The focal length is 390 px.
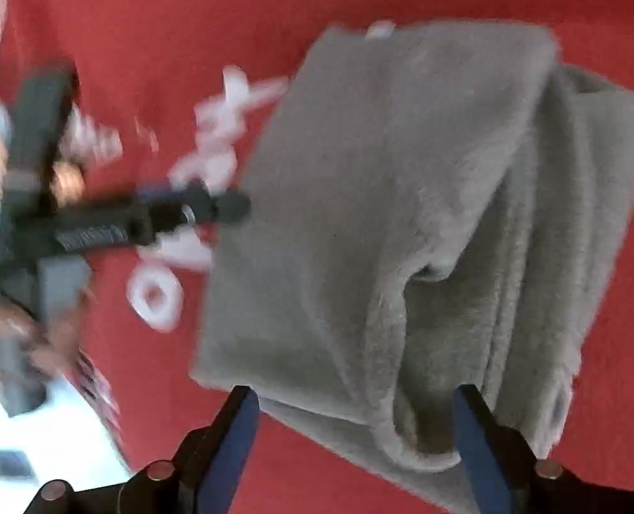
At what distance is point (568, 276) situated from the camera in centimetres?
15.1

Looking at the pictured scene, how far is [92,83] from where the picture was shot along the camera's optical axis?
0.519 meters

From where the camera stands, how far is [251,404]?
0.384ft

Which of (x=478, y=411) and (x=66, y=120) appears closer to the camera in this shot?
(x=478, y=411)

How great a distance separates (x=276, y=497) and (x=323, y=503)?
4.7cm

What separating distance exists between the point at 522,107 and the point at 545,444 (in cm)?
15.8

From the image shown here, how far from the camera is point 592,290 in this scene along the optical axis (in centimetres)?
15.5

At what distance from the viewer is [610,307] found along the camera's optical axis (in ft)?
0.520

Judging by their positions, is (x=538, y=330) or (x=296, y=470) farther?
(x=296, y=470)

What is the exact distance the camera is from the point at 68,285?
6.53 inches

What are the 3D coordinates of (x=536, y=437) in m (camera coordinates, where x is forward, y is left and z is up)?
(0.137, -0.095, -0.078)

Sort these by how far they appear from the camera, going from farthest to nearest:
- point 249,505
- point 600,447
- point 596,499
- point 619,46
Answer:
point 249,505 > point 619,46 > point 600,447 > point 596,499

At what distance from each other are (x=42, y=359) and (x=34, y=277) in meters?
0.061

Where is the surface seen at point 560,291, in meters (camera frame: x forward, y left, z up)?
(0.151, -0.109, -0.014)

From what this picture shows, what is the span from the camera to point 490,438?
8.4 cm

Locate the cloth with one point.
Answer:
(395, 211)

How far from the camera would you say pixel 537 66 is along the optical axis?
0.159 m

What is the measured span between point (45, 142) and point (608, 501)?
0.808 ft
